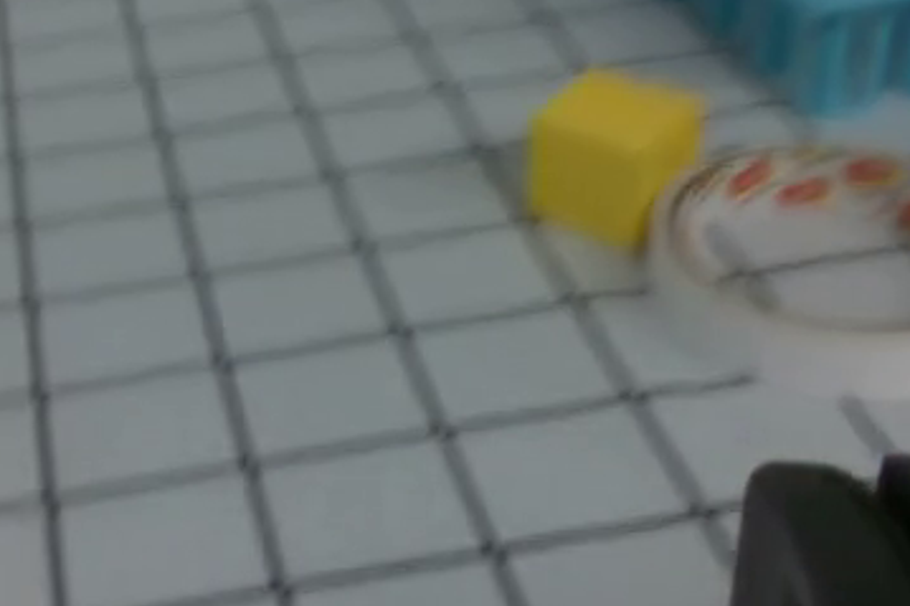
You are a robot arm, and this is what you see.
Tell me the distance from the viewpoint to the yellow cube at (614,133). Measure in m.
I'd say 0.410 metres.
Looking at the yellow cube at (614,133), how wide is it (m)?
That'd be about 0.040 metres.
